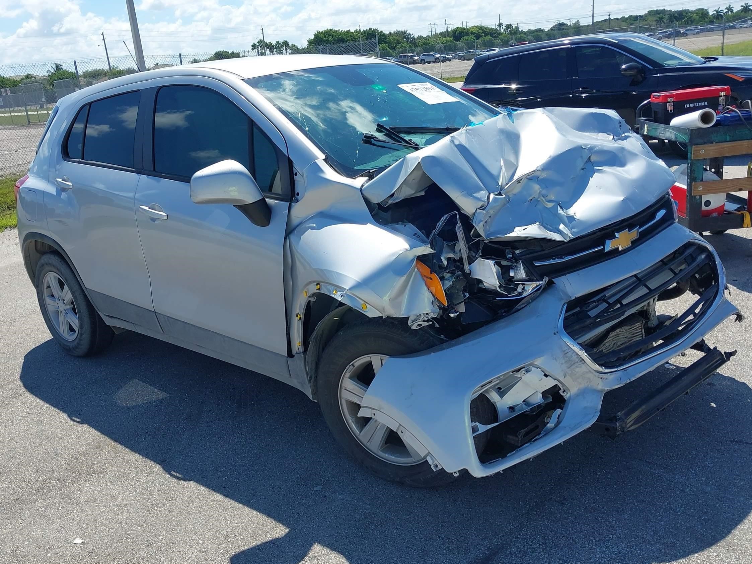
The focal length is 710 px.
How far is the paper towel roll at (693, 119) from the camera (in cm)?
539.8
